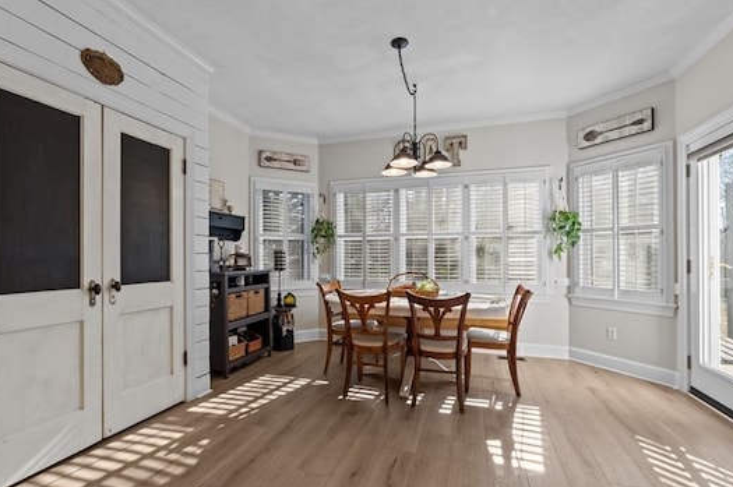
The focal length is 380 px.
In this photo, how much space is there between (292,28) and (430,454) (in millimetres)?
3068

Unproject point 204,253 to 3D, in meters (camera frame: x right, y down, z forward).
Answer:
(-1.41, 0.09, 3.25)

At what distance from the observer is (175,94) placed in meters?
3.01

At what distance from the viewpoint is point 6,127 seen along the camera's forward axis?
6.25ft

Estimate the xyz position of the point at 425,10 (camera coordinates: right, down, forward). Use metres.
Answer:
(0.40, -1.58, 2.61)

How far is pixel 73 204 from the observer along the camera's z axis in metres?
2.22

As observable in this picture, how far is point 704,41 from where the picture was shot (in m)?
3.03

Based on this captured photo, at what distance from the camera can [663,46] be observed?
10.3 feet

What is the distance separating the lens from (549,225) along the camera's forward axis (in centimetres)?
446

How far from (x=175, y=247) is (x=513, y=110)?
390 cm

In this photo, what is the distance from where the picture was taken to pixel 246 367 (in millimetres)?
4040

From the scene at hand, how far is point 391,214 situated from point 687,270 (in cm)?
315

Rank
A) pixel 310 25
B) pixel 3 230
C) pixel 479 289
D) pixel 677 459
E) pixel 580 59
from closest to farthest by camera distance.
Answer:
pixel 3 230 < pixel 677 459 < pixel 310 25 < pixel 580 59 < pixel 479 289

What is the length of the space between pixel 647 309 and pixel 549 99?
2.36 m

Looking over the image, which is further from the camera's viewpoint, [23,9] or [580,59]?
[580,59]

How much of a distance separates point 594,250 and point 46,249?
15.7ft

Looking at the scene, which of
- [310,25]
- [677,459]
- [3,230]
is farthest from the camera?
[310,25]

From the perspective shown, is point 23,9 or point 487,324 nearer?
point 23,9

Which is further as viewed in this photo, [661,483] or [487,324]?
[487,324]

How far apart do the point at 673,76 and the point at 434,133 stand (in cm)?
240

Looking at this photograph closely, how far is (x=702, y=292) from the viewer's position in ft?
10.5

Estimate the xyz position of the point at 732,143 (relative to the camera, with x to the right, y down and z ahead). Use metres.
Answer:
(2.64, -0.72, 2.79)

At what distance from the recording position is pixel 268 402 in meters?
3.08
